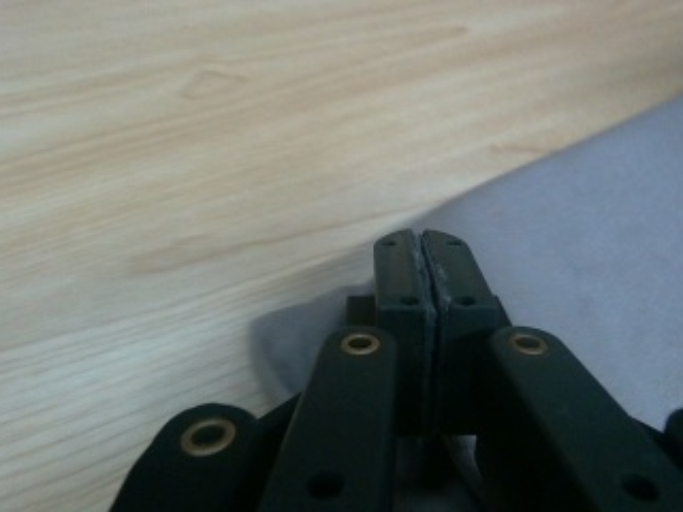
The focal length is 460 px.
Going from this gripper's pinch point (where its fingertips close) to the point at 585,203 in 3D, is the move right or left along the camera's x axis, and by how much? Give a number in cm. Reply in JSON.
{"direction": "right", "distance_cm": 6.3}

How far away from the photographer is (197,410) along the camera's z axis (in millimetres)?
64

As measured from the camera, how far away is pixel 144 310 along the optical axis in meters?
0.121

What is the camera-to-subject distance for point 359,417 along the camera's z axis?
5.8 cm

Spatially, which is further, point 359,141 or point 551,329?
point 359,141

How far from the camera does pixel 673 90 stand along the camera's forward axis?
180 millimetres

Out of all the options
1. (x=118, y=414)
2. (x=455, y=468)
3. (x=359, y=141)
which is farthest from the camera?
(x=359, y=141)

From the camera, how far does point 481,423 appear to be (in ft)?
0.250

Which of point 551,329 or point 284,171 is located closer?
point 551,329

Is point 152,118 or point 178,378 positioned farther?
point 152,118

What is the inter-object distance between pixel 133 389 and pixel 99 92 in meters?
0.096

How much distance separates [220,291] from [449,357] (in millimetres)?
68

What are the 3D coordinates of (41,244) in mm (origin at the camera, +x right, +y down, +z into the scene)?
(-79, -3, 127)

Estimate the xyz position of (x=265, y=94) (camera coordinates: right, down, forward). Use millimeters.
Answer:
(-25, -54, 158)

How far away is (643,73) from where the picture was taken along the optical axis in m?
0.183

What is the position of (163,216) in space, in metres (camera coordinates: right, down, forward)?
(-0.050, -0.011, 0.133)

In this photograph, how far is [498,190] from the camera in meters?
0.147

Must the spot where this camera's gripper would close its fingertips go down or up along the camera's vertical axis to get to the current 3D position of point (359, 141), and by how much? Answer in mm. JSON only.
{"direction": "up", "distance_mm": 45}

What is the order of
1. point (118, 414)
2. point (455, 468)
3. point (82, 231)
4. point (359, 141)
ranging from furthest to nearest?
point (359, 141)
point (82, 231)
point (118, 414)
point (455, 468)

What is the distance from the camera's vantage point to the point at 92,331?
0.385 feet

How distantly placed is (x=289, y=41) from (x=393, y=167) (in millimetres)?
65

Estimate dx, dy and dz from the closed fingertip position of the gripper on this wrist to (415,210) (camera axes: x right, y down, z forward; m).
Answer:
(0.005, -0.022, 0.029)

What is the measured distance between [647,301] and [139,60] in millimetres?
180

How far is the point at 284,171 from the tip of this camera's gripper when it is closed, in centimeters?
5.8

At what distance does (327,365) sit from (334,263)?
6.5 centimetres

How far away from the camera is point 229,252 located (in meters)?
0.130
